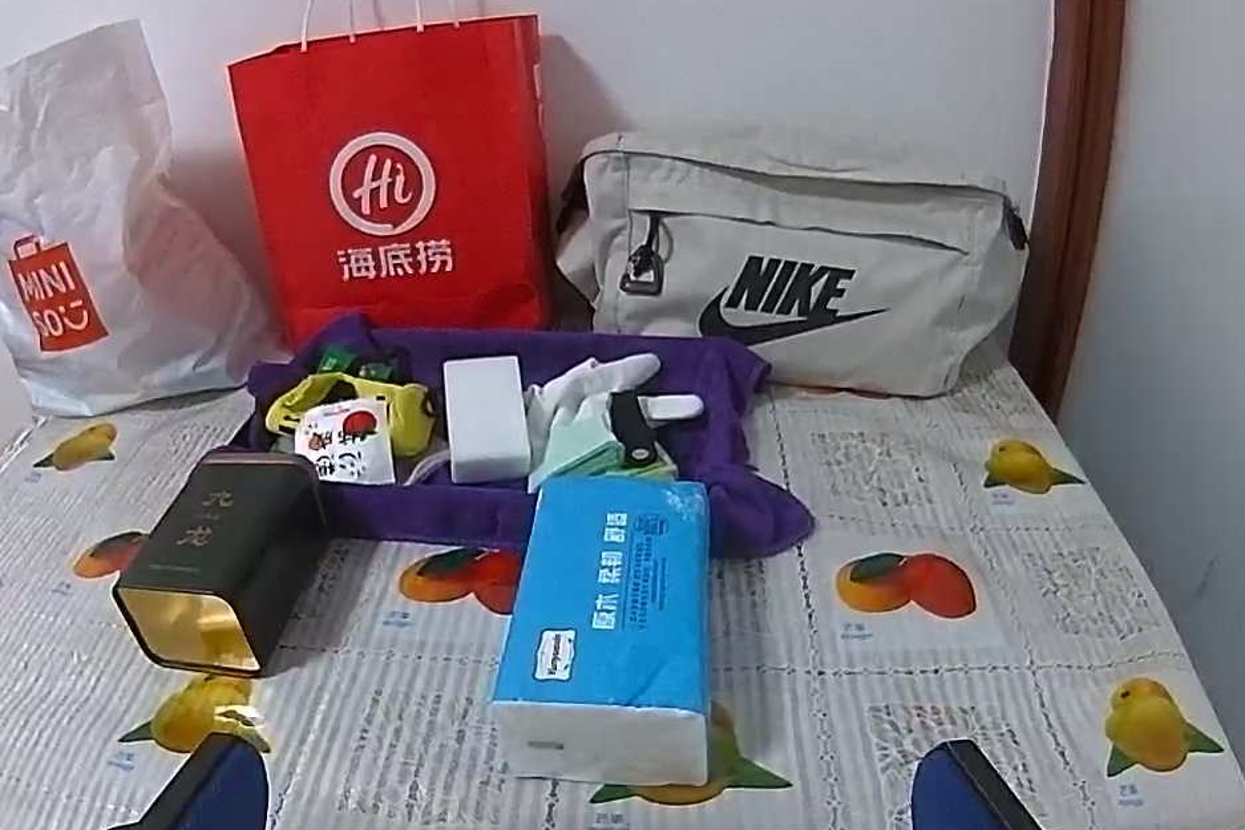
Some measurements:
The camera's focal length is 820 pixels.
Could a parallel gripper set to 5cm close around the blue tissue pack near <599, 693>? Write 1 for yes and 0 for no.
0
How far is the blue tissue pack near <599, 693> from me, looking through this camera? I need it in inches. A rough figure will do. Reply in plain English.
From the viewpoint of this photo, the blue tissue pack near <599, 693> is 13in away.
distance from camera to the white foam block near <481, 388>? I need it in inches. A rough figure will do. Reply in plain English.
The white foam block near <481, 388> appears at a camera distance of 21in.
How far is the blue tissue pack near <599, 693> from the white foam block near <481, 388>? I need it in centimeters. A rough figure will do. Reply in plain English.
The Euclidean distance from the blue tissue pack near <599, 693> to the white foam block near <481, 388> measures 27cm.
